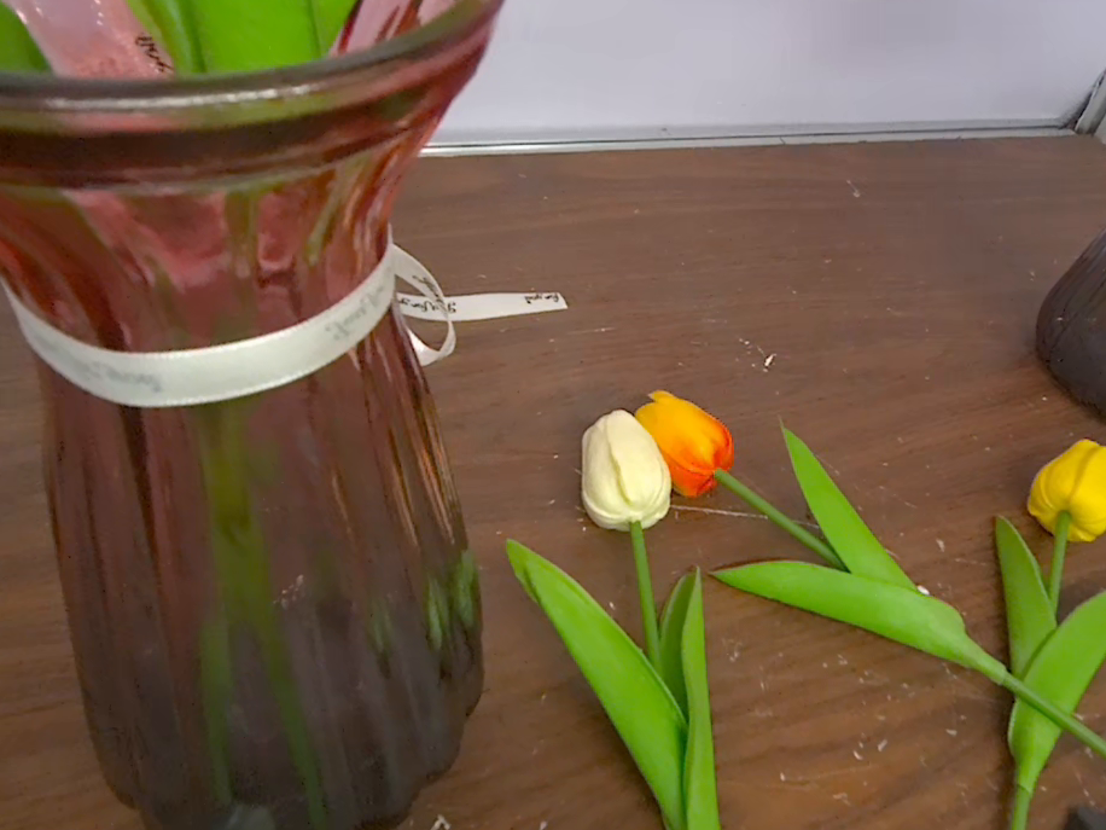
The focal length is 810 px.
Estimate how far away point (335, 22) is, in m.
0.13
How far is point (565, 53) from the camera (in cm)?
51.9
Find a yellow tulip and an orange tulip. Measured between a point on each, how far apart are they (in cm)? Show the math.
Yellow tulip: at (1077, 486), depth: about 36.1 cm
Orange tulip: at (691, 435), depth: about 33.3 cm
Offset across the image: about 17.4 cm
Depth offset = 36.1 - 33.3 = 2.8 cm
Straight-line distance = sqrt(offset across the image^2 + depth offset^2) = sqrt(17.4^2 + 2.8^2) = 17.6 cm
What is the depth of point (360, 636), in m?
0.18
